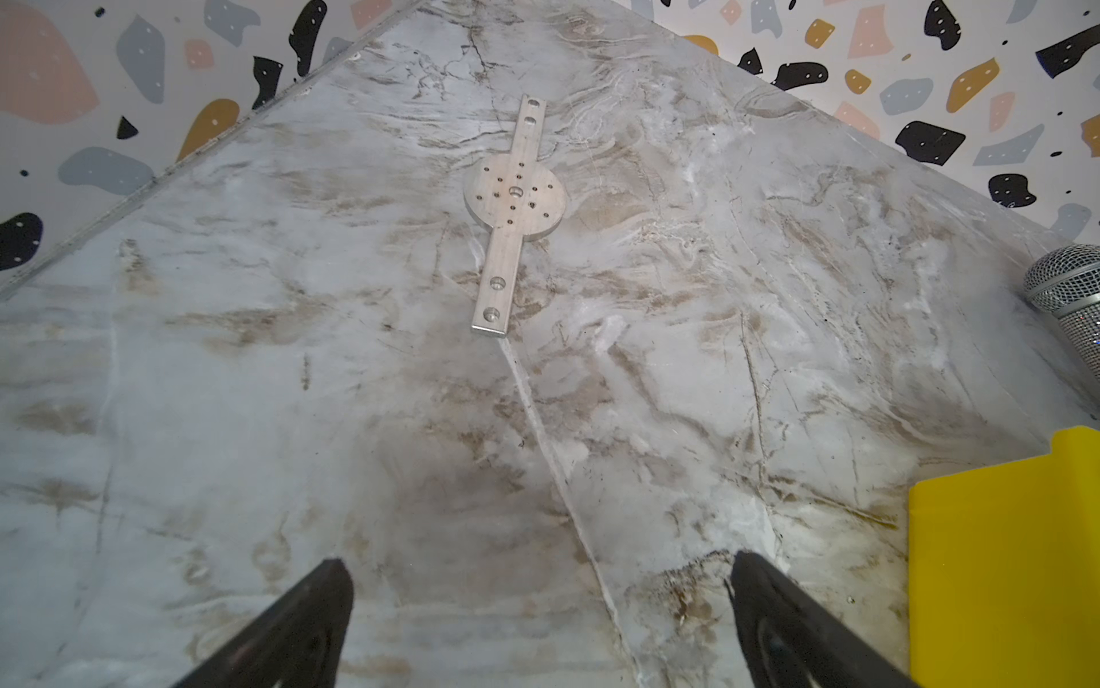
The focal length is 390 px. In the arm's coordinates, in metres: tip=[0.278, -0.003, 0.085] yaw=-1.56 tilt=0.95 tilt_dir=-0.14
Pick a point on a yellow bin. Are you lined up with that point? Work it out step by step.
Yellow bin: pixel (998, 622)
Spot straight below the gripper: (501, 577)
Error right in the picture ≈ 0.199 m
Error up in the picture ≈ -0.017 m
Picture right, in the arm's axes = (cos(yaw), sin(yaw)) = (cos(-1.56), sin(-1.56)) = (0.011, -1.000)
Picture up, in the arm's axes = (-sin(yaw), cos(yaw)) = (1.000, 0.011)
Move = error right × picture right + error up × picture up = 0.199 × (0.011, -1.000) + (-0.017) × (1.000, 0.011) = (-0.015, -0.199) m
Goal = tip + move = (0.278, -0.003) + (-0.015, -0.199) = (0.263, -0.202) m
Distance to move = √((-0.015)² + (-0.199)²) = 0.200 m
Lined up (within 0.02 m)? 0.200 ≥ 0.02, so no
